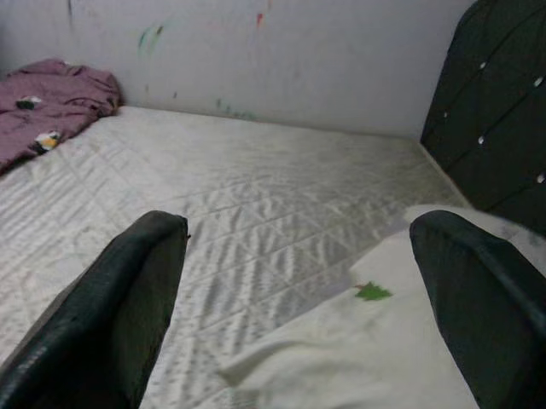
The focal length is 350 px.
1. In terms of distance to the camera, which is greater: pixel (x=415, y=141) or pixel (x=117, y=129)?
Pixel (x=415, y=141).
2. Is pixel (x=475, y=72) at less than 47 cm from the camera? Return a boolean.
False
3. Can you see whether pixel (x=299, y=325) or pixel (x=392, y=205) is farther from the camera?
Pixel (x=392, y=205).
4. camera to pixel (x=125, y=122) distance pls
Approximately 128.0 cm.
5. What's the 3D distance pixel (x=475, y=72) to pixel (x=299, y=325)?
Approximately 99.6 cm.
